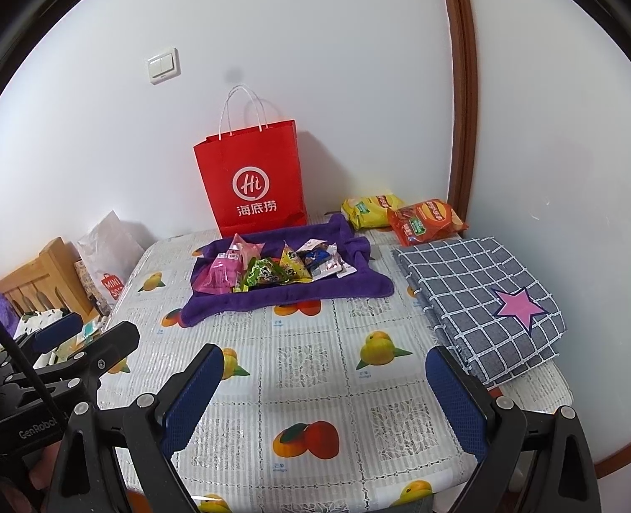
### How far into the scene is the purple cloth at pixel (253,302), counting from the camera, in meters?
Roughly 0.444 m from the viewpoint.

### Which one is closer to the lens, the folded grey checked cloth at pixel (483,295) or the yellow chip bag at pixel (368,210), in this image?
The folded grey checked cloth is closer to the camera.

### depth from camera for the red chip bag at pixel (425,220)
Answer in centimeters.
Maybe 56.5 cm.

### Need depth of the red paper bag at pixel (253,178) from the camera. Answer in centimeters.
That's 55.2 cm.

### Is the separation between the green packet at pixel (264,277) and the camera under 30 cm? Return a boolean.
false

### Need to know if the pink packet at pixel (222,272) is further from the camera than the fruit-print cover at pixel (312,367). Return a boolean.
true

